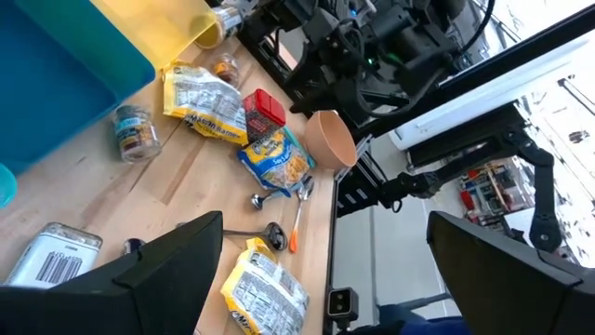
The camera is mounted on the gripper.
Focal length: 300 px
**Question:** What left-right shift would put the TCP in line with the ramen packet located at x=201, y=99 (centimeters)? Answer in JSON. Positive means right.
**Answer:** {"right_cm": -14.7}

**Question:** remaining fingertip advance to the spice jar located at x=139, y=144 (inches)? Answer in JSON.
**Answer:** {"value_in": 8.5}

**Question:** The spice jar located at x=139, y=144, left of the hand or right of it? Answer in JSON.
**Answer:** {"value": "left"}

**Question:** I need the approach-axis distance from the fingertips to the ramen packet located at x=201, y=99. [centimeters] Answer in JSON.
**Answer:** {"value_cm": 32.4}

